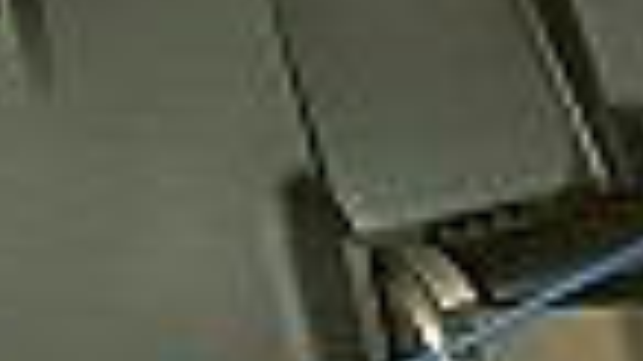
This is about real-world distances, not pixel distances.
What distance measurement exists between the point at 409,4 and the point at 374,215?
14.3cm

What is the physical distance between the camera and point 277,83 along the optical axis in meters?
0.441

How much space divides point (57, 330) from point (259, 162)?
0.431 ft

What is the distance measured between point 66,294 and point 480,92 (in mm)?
274

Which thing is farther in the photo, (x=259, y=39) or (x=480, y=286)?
(x=259, y=39)

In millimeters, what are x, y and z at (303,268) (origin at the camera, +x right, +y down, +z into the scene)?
(-9, 45, 406)

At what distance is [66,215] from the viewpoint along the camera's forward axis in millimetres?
406

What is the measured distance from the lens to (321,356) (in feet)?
1.307

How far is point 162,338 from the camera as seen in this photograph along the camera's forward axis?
39.9 centimetres

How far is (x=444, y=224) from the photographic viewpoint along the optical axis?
0.475 m

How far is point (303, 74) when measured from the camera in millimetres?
485

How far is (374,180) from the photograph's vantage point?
0.472 metres

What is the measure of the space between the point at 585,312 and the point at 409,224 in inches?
6.83

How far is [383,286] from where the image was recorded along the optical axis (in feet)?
1.231

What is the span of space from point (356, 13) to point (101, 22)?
158 millimetres

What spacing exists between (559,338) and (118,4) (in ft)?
0.936

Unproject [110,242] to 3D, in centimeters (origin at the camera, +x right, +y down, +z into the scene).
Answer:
(-10.7, 3.1, 40.7)

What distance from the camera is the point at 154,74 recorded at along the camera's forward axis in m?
0.430

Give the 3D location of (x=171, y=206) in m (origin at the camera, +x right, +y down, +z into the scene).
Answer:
(-0.078, 0.014, 0.416)
